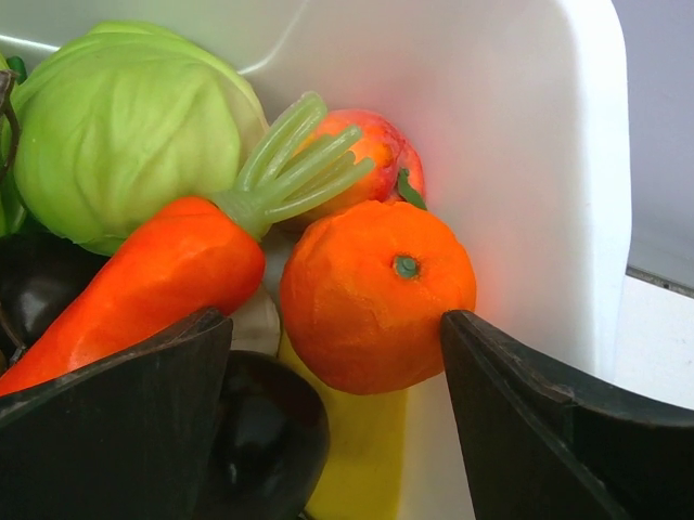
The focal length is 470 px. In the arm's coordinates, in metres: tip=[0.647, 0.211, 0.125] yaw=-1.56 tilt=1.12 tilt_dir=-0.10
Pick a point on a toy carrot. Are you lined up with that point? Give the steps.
Toy carrot: pixel (187, 265)
Where the gripper would land if it went straight down: (333, 315)
Offset right in the image ≈ -0.046 m
Offset up in the image ≈ 0.013 m
Image right, in the arm's axes = (cos(yaw), sin(yaw)) = (cos(-1.56), sin(-1.56)) = (0.011, -1.000)
Image up, in the arm's axes = (-sin(yaw), cos(yaw)) = (1.000, 0.011)
Move = offset right × image right + offset up × image up = -0.046 × (0.011, -1.000) + 0.013 × (1.000, 0.011) = (0.012, 0.046) m
Goal = tip + move = (0.647, 0.211) + (0.012, 0.046) = (0.659, 0.257) m
Distance to move = √(0.012² + 0.046²) = 0.048 m
Lined up (within 0.02 m)? 0.048 ≥ 0.02, so no
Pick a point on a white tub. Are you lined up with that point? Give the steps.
White tub: pixel (492, 75)
Where the gripper would land if it went straight down: (333, 315)
Offset right in the image ≈ 0.057 m
Offset up in the image ≈ 0.088 m
Image right, in the arm's axes = (cos(yaw), sin(yaw)) = (cos(-1.56), sin(-1.56)) = (0.011, -1.000)
Image up, in the arm's axes = (-sin(yaw), cos(yaw)) = (1.000, 0.011)
Move = offset right × image right + offset up × image up = 0.057 × (0.011, -1.000) + 0.088 × (1.000, 0.011) = (0.089, -0.056) m
Goal = tip + move = (0.647, 0.211) + (0.089, -0.056) = (0.736, 0.155) m
Distance to move = √(0.089² + (-0.056)²) = 0.105 m
Lined up (within 0.02 m)? 0.105 ≥ 0.02, so no
